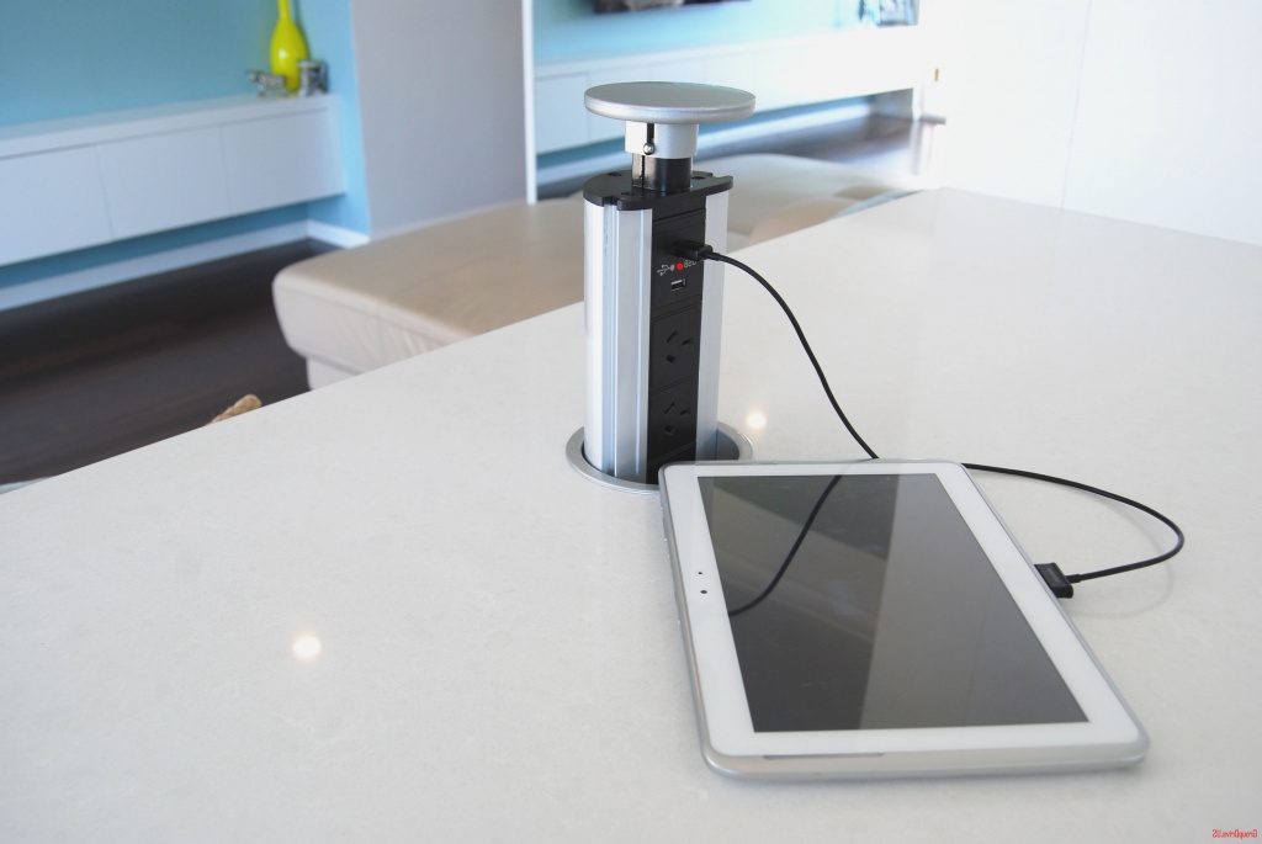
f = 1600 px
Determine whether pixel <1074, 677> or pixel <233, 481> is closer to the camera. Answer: pixel <1074, 677>
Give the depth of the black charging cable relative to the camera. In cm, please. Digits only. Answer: 82.1
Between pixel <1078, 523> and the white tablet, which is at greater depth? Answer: pixel <1078, 523>
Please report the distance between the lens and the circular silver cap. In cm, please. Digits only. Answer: 83.6
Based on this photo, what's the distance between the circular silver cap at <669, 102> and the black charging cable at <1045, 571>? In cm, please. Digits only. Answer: 31.0
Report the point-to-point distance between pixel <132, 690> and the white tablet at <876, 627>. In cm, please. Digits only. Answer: 34.9
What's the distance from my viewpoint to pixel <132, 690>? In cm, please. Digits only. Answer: 74.6
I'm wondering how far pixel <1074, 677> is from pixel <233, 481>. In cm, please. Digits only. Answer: 47.1
